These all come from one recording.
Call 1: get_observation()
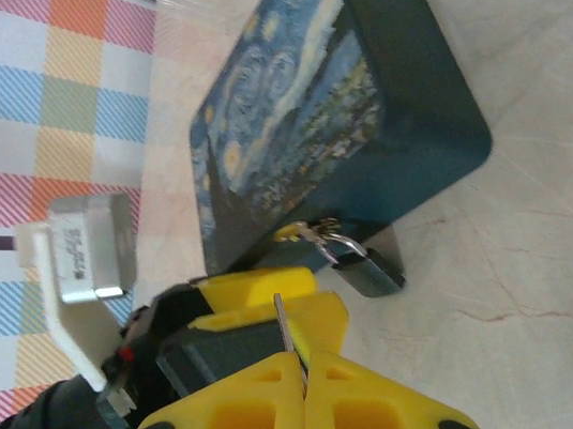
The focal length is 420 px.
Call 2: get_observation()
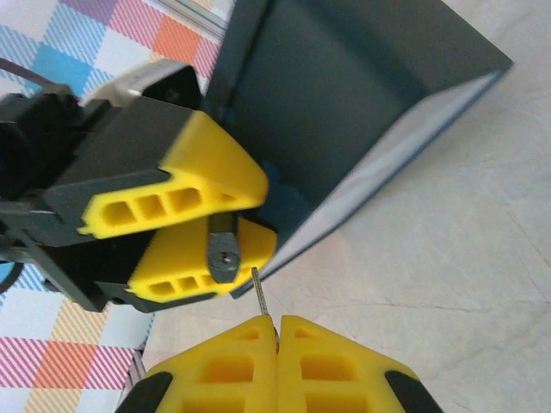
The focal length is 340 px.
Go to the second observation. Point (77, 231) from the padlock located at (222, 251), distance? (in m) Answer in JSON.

{"answer_m": 0.05}

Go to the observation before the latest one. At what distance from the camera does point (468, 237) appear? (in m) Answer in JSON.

{"answer_m": 0.20}

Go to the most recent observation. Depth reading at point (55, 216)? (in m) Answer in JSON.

{"answer_m": 0.11}

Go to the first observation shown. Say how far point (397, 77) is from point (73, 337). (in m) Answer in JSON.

{"answer_m": 0.16}

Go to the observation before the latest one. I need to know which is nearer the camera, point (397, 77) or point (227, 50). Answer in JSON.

{"answer": "point (397, 77)"}

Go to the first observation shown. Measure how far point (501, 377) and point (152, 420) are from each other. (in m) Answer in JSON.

{"answer_m": 0.17}

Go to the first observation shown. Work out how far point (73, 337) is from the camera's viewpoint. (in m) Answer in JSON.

{"answer_m": 0.16}

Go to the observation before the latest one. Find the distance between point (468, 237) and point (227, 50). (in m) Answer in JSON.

{"answer_m": 0.36}

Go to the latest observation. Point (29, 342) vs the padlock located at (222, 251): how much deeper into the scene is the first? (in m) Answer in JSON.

{"answer_m": 0.48}

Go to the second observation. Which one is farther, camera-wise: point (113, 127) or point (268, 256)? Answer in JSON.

{"answer": "point (268, 256)"}

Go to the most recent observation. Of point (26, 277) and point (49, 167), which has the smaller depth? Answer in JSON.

{"answer": "point (49, 167)"}

